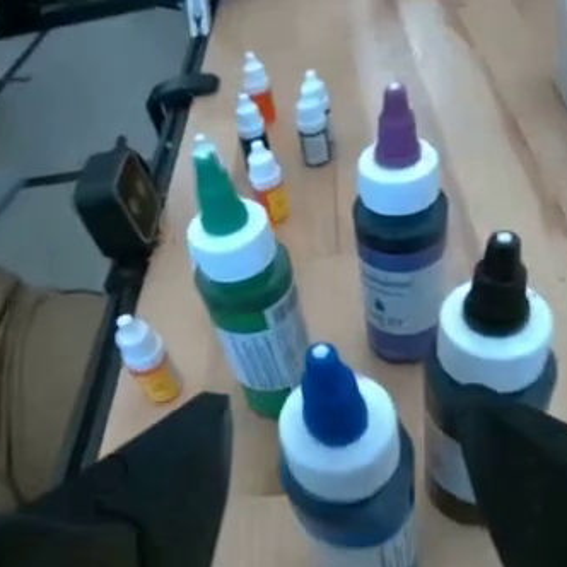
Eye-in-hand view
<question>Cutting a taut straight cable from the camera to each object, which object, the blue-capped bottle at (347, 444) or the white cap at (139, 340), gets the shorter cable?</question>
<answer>the blue-capped bottle</answer>
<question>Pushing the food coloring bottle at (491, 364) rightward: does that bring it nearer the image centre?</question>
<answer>no</answer>
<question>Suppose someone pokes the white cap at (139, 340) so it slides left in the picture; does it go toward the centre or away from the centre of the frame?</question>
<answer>away from the centre</answer>
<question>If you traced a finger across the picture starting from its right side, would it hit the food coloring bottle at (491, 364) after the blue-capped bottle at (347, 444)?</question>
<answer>no</answer>
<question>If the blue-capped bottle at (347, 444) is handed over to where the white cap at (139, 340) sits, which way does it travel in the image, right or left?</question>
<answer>left</answer>
